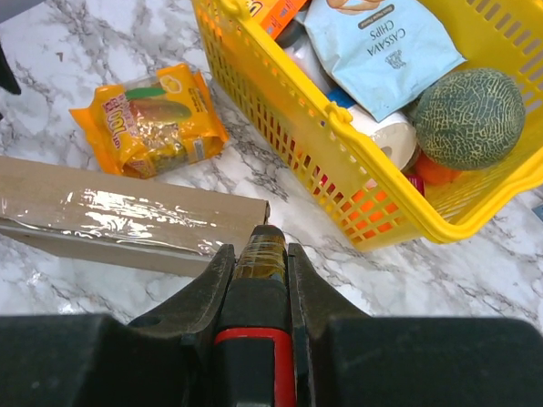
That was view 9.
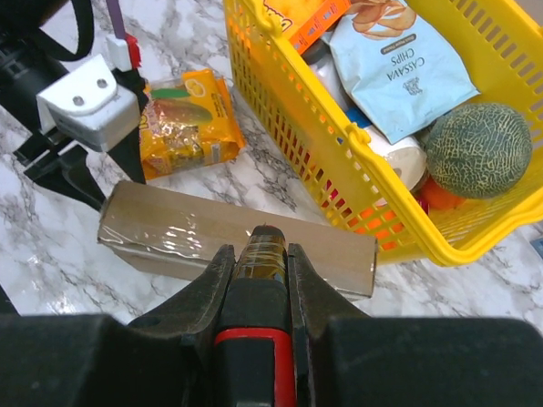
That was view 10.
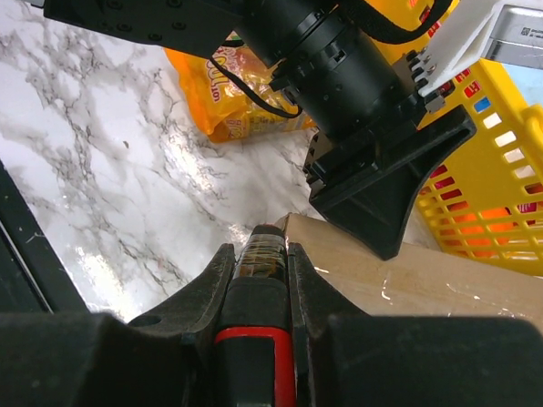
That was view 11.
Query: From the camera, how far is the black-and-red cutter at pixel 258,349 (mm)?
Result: 72
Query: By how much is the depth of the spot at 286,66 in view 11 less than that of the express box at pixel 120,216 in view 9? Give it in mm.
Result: 119
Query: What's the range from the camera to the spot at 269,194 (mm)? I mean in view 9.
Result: 540
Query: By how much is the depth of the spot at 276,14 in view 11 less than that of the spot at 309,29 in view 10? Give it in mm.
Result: 276
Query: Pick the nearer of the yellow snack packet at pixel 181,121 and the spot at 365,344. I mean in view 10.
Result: spot at 365,344
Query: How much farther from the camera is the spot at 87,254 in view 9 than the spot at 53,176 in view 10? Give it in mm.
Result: 88
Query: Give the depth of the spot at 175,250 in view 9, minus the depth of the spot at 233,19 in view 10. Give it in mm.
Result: -155
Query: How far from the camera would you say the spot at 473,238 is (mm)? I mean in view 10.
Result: 320
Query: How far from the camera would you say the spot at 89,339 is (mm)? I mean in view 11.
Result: 32
